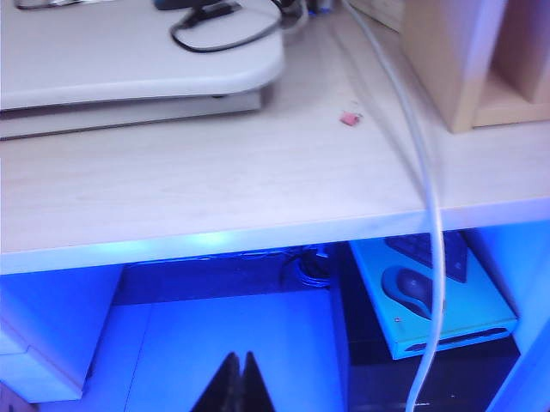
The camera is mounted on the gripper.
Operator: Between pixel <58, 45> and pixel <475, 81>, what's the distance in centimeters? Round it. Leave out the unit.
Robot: 45
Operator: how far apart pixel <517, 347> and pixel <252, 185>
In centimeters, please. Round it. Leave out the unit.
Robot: 43
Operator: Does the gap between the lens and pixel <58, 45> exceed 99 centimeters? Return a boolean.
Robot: False
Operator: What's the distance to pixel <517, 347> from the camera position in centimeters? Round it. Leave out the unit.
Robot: 50
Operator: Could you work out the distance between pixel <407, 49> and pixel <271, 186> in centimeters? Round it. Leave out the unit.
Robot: 26
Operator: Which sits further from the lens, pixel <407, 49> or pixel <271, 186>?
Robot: pixel <407, 49>
